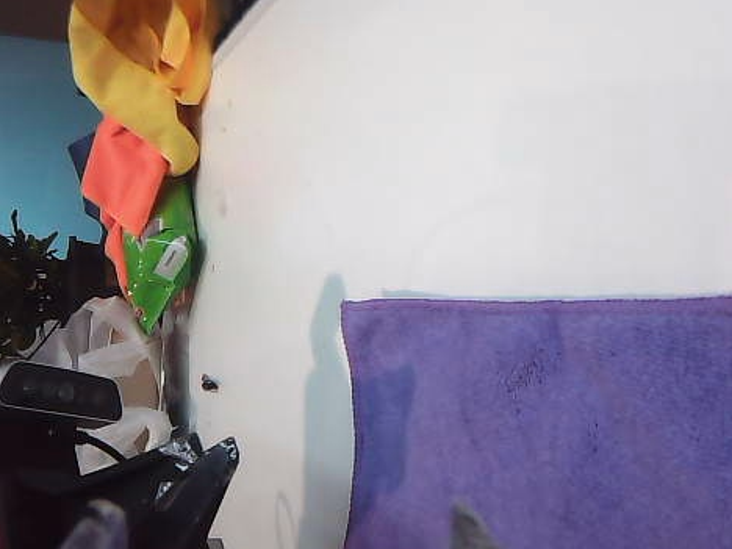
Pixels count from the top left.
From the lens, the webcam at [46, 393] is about 34.7 cm away.
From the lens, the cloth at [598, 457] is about 22.8 cm away.
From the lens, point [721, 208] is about 19.3 cm away.
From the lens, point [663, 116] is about 20.9 cm away.
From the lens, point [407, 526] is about 32.6 cm away.
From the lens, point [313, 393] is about 46.8 cm away.
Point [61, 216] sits 311.2 cm from the camera.
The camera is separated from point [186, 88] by 73.3 cm.
